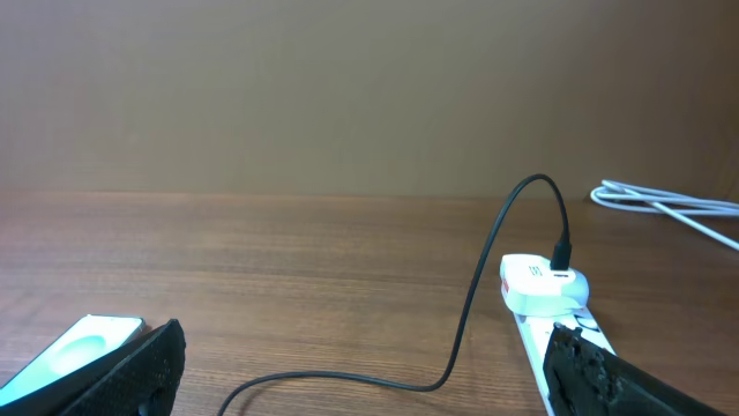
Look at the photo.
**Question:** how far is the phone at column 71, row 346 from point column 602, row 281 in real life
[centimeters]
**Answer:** 54.0 centimeters

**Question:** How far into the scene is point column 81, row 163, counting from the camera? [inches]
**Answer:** 26.2 inches

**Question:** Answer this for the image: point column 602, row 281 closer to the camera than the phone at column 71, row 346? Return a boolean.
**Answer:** False

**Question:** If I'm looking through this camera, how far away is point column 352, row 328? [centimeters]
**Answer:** 35.9 centimeters

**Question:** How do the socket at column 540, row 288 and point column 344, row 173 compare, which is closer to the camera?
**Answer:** The socket at column 540, row 288

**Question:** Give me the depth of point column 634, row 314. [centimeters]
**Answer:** 36.8 centimeters

